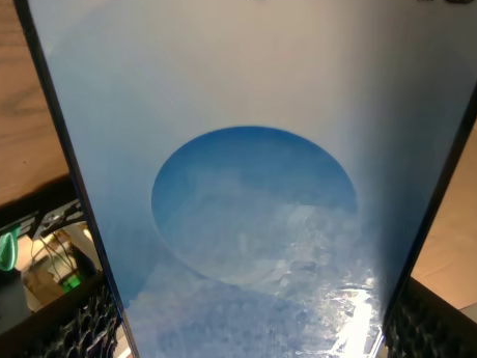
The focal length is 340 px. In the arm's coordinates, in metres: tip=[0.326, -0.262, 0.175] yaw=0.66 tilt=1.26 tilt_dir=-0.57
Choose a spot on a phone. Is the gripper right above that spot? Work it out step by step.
Phone: at (264, 107)
Where the gripper would land: (253, 291)
Error right in the picture ≈ 0.035 m
Error up in the picture ≈ 0.032 m
Picture right, in the arm's axes = (cos(yaw), sin(yaw)) = (cos(0.66), sin(0.66)) = (0.790, 0.613)
Picture up, in the arm's axes = (-sin(yaw), cos(yaw)) = (-0.613, 0.790)
Move = error right · picture right + error up · picture up = 0.035 · (0.790, 0.613) + 0.032 · (-0.613, 0.790) = (0.008, 0.047) m
Target = tip + move = (0.326, -0.262) + (0.008, 0.047) = (0.334, -0.215) m
Distance to move = √(0.008² + 0.047²) = 0.048 m
Lined up (within 0.02 m)? 0.048 ≥ 0.02, so no
